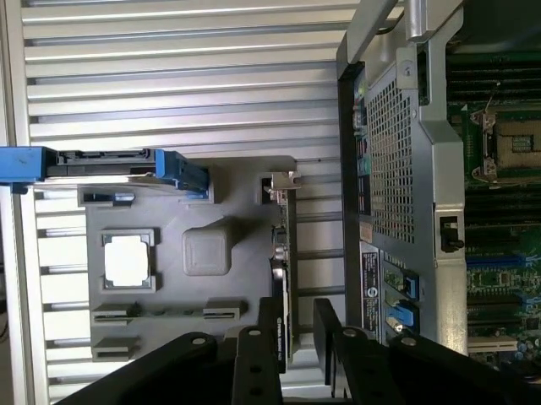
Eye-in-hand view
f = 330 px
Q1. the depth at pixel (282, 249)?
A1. I'd estimate 271 millimeters.

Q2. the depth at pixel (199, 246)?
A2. I'd estimate 204 millimeters.

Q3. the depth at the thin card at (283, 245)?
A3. I'd estimate 271 millimeters.

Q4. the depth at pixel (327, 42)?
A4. I'd estimate 344 millimeters.

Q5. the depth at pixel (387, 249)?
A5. I'd estimate 255 millimeters.

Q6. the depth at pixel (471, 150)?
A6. I'd estimate 327 millimeters.

